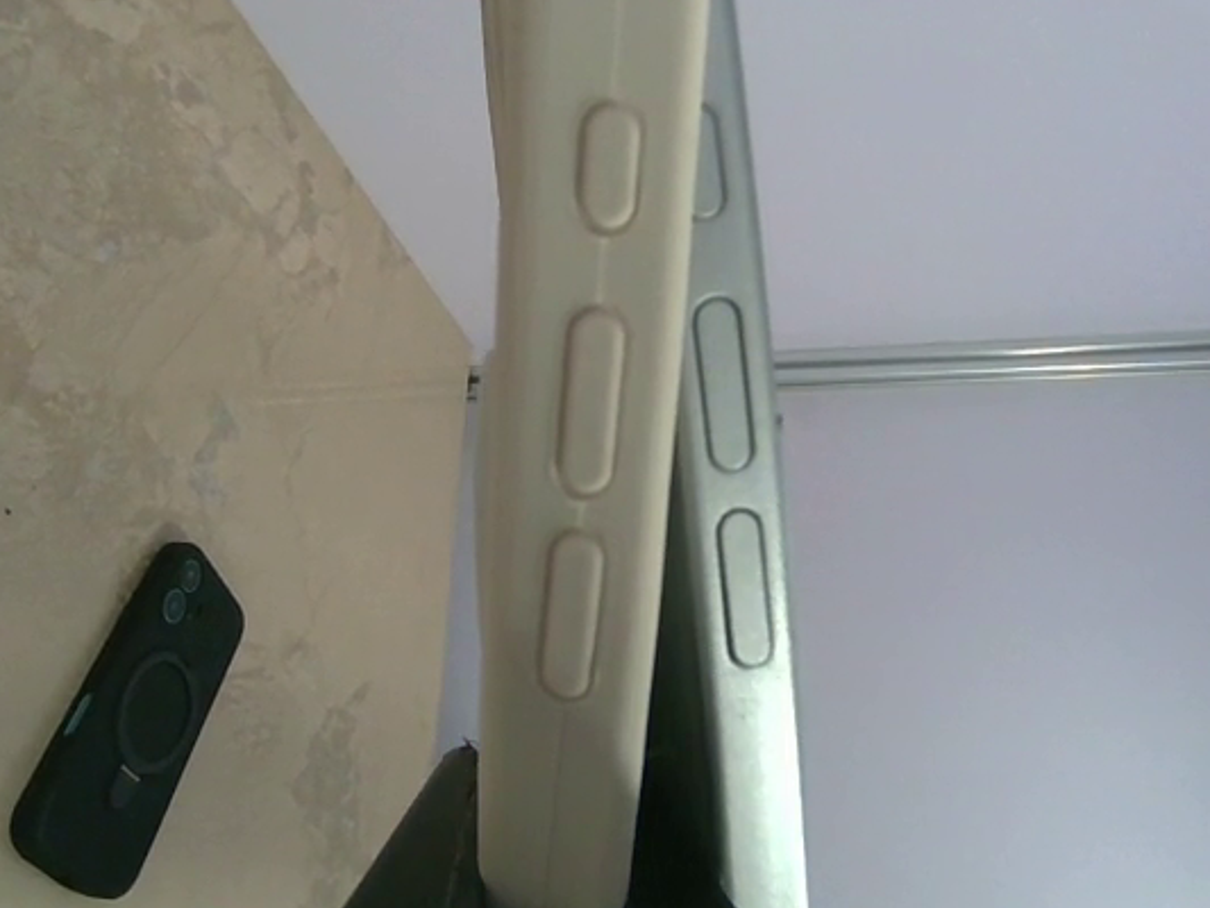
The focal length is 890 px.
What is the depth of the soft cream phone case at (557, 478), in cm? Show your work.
Real size ≈ 1.2 cm
Endpoints: (482, 478), (668, 479)
Size in the image = √((668 − 482)² + (479 − 478)²) = 186 px
Distance from the camera = focal length × real size ÷ size in the image = 890 × 1.2 ÷ 186 = 5.7 cm
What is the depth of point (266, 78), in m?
0.52
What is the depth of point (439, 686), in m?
0.79
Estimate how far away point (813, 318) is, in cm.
79.0
